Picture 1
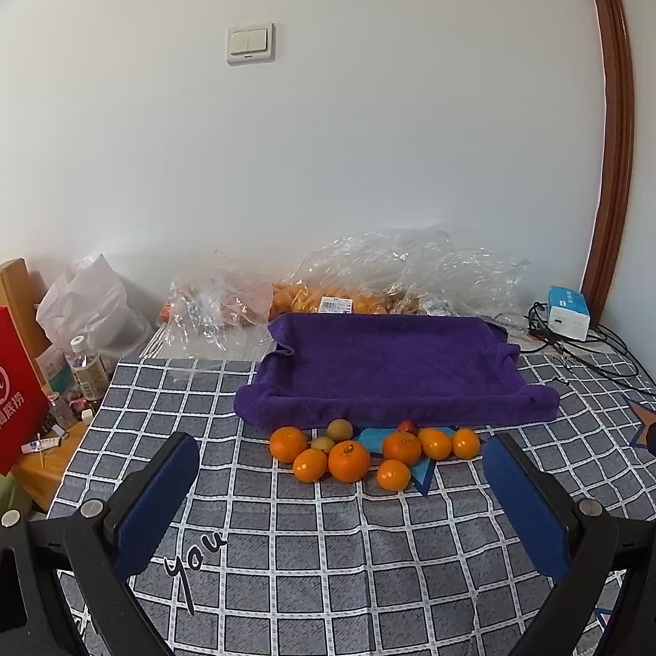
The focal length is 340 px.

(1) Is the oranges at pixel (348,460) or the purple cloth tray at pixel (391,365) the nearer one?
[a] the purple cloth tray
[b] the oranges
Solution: b
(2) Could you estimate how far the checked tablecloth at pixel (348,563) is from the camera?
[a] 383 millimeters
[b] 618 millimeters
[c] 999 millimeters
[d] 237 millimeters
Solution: d
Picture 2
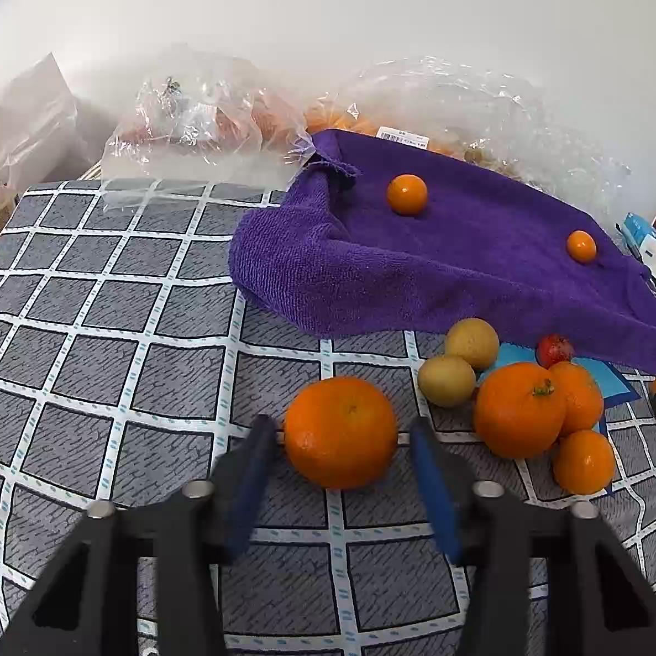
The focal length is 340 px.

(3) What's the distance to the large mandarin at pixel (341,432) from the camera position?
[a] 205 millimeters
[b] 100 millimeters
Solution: b
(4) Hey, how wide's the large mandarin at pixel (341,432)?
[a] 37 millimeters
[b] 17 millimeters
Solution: a
